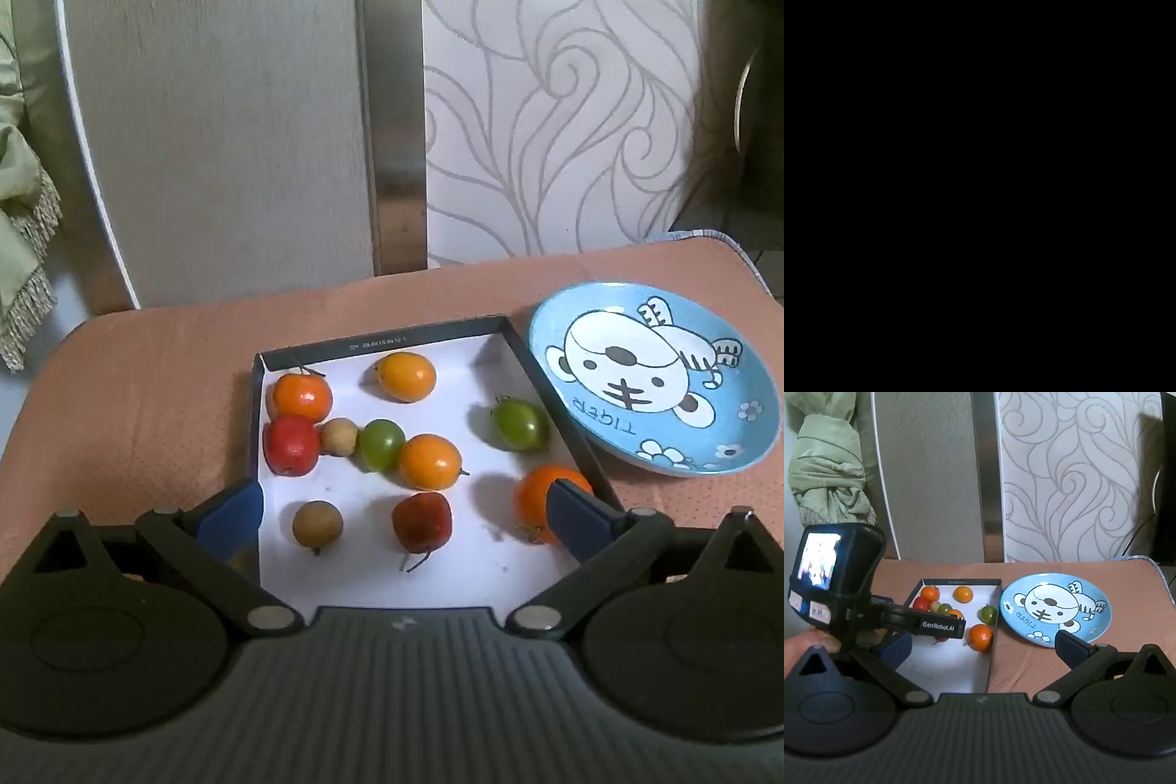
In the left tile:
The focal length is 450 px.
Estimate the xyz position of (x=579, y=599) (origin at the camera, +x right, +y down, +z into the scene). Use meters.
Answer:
(0.030, 0.034, 0.064)

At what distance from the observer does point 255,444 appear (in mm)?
238

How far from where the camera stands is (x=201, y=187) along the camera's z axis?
0.371m

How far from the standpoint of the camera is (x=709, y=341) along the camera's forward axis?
30.4cm

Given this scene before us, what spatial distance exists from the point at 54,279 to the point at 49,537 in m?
0.447

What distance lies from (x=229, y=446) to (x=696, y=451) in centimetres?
30.3

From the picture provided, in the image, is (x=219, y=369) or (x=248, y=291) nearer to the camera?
(x=219, y=369)

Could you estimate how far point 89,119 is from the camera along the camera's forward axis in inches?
11.46

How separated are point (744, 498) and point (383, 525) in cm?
22.7

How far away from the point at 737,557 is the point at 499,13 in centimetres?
50.4

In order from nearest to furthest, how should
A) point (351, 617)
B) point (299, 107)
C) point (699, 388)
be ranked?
point (351, 617), point (699, 388), point (299, 107)

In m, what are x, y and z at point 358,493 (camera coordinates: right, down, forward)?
(-0.019, 0.056, 0.245)

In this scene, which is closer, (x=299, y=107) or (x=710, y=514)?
(x=710, y=514)

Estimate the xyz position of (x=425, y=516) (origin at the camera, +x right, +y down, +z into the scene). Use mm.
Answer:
(15, 58, 203)

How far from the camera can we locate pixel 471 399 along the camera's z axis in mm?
292

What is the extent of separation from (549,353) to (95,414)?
34.8 centimetres

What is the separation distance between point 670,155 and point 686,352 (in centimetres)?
36.4

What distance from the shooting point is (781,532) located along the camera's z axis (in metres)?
0.193

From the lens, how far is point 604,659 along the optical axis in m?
0.049

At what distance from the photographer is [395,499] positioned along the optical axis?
241mm

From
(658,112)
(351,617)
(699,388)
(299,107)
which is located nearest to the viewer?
(351,617)

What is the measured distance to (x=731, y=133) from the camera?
0.447 meters

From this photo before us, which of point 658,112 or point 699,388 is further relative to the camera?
point 658,112
